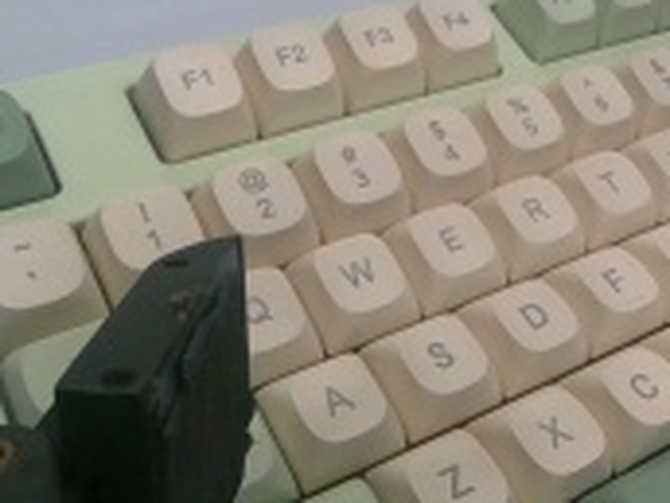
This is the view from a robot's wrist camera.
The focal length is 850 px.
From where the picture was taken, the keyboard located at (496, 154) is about 6 inches away.
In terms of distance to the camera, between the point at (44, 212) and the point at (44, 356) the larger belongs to the point at (44, 212).
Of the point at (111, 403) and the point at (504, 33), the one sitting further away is the point at (504, 33).
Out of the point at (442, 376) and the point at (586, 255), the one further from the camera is the point at (586, 255).
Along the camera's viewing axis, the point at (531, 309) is 6 inches out.
